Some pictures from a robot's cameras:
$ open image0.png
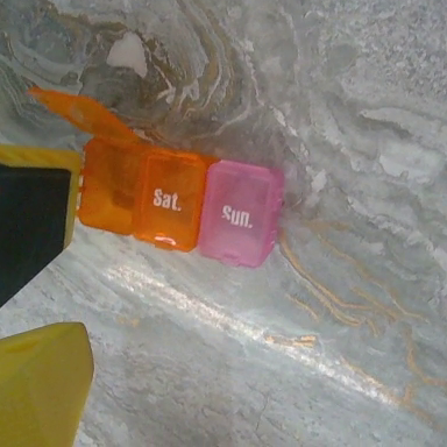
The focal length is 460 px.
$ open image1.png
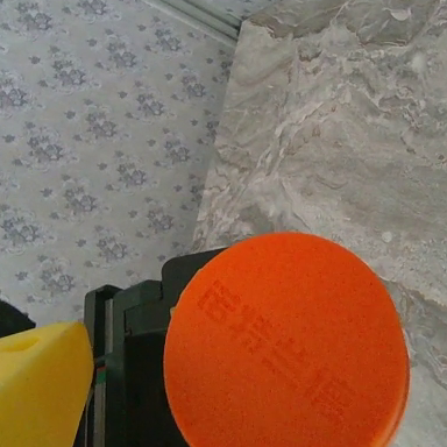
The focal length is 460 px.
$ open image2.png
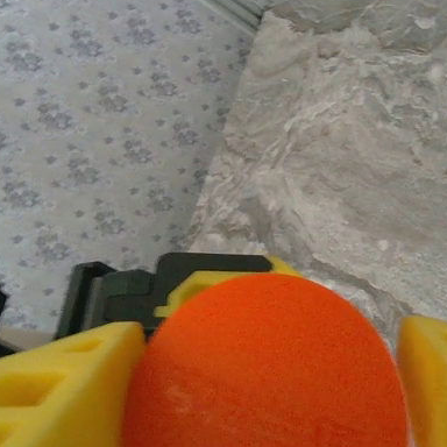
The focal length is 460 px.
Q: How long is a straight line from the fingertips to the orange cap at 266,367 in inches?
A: 0.6 inches
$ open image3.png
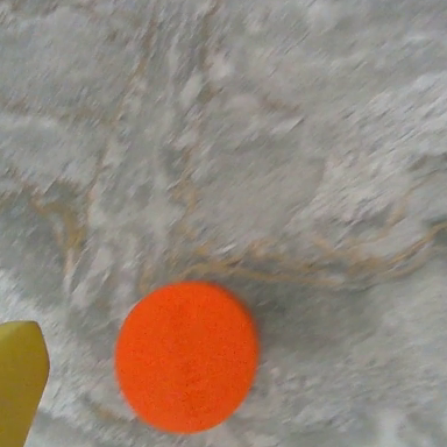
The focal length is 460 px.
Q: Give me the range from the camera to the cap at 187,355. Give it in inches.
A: 6.2 inches
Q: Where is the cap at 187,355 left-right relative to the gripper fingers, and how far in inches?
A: 1.1 inches left
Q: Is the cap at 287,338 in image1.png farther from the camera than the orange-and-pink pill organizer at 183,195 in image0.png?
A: no
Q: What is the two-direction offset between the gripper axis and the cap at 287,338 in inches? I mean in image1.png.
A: 0.1 inches right, 0.2 inches up
